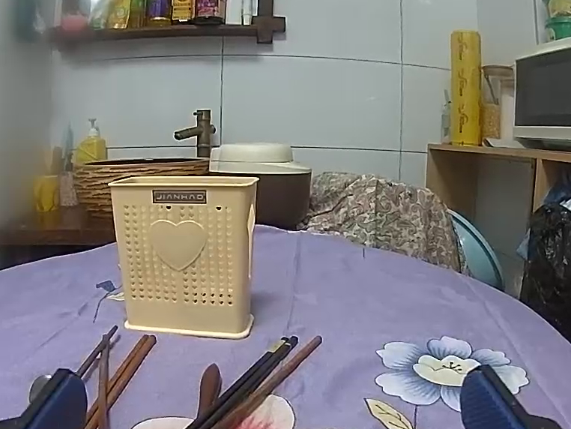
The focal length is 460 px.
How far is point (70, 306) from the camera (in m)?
0.513
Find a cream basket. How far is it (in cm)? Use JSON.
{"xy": [183, 233], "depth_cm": 43.3}
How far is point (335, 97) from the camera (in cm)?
144.7
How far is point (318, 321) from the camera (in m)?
0.493
